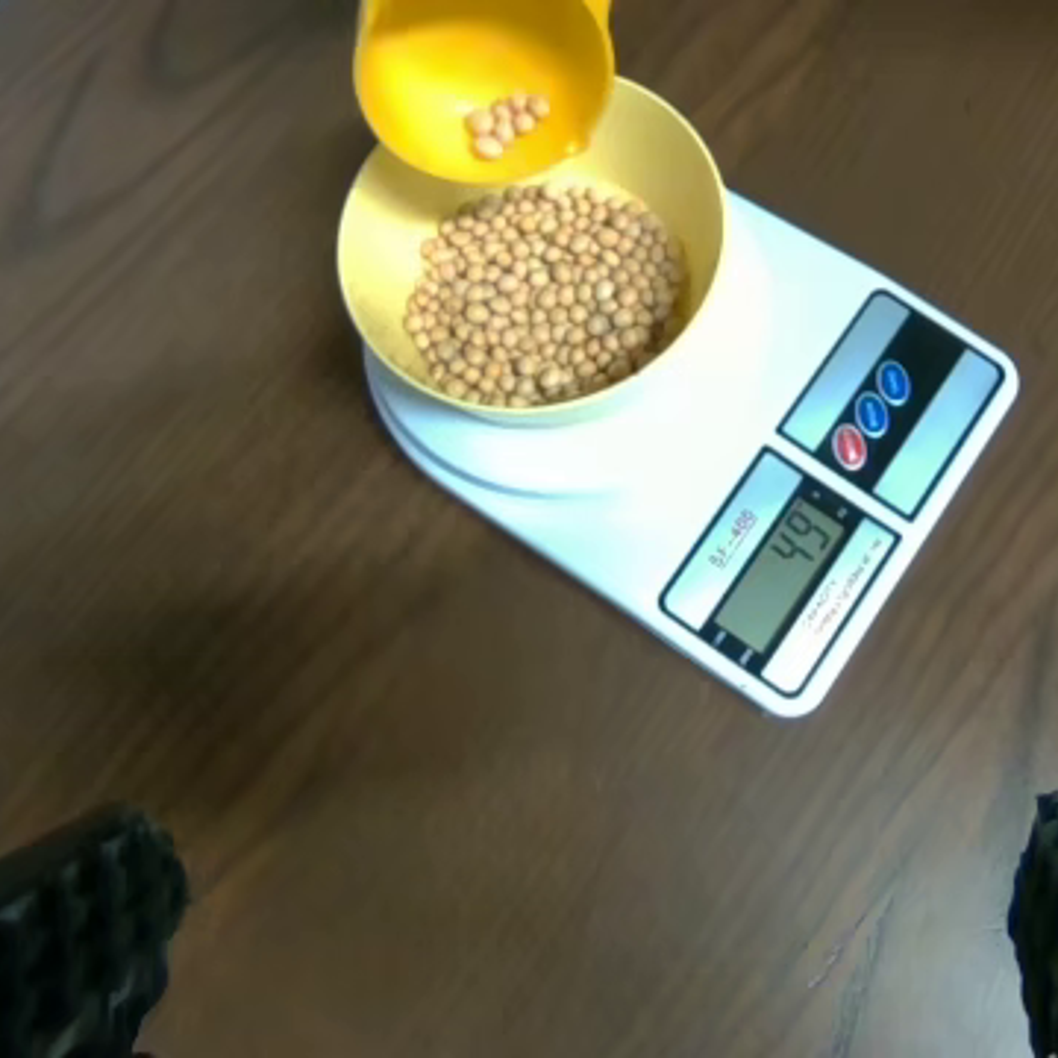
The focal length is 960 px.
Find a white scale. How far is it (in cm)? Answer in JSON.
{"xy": [736, 504], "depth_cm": 31.9}
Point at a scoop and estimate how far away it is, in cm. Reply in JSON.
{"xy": [451, 54], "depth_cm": 24.0}
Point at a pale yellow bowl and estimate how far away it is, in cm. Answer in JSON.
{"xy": [645, 160], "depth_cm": 31.4}
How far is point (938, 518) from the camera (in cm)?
33.3
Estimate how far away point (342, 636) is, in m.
0.338
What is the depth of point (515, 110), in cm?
24.7
